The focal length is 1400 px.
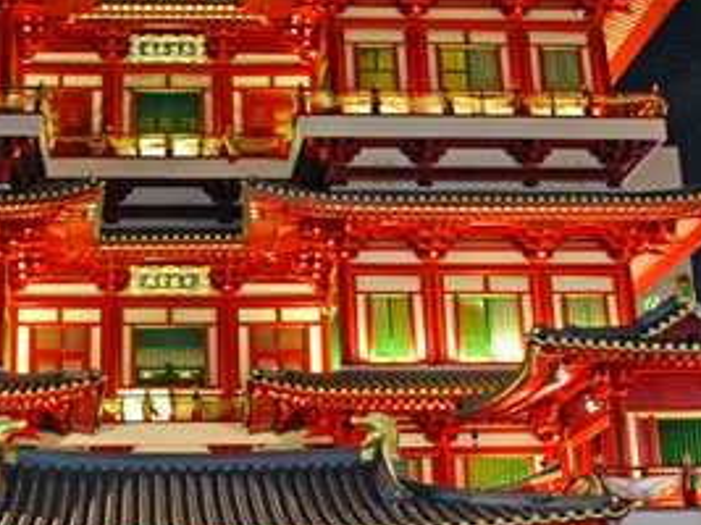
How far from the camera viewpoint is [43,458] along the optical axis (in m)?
24.2

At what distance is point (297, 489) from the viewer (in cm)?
2405

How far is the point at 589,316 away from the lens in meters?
36.5

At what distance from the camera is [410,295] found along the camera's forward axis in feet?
118

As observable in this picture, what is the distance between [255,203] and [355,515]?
1289 centimetres

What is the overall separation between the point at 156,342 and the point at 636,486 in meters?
13.4

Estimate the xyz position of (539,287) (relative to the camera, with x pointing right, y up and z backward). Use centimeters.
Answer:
(476, -65, -3624)

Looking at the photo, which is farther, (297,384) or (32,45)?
(32,45)

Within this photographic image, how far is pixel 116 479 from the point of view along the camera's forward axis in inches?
948

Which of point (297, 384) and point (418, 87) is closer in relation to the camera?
point (297, 384)

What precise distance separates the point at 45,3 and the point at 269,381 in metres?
13.5

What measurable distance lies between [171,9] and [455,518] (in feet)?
70.7

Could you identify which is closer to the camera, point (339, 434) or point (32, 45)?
point (339, 434)

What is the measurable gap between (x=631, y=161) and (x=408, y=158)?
5.85m

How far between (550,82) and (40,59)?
14395 millimetres

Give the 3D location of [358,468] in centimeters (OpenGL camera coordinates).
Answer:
(13, -368, -2494)

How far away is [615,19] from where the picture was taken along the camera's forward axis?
133 ft

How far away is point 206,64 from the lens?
40.6m

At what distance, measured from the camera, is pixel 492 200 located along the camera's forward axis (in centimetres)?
3494

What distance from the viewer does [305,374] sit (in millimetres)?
32513

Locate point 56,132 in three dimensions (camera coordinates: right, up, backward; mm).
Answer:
(-8388, 3721, -39433)
